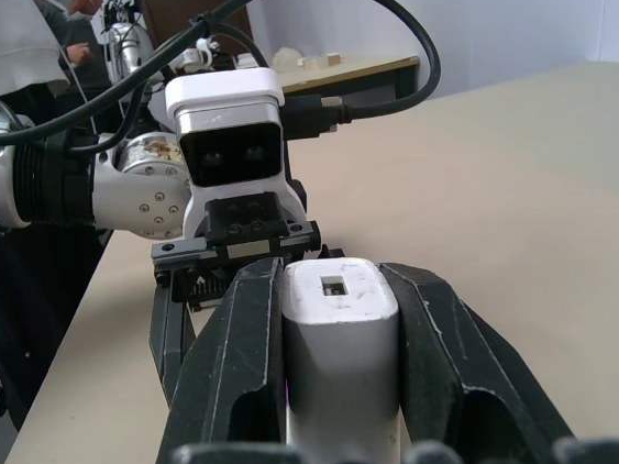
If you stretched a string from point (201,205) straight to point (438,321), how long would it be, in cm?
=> 15.9 centimetres
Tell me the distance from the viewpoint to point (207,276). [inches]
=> 8.0 inches
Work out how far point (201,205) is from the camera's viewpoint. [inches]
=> 8.2 inches
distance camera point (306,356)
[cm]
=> 7.8 centimetres
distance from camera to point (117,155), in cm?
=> 26.4 centimetres
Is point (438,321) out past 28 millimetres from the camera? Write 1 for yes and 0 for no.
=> 1
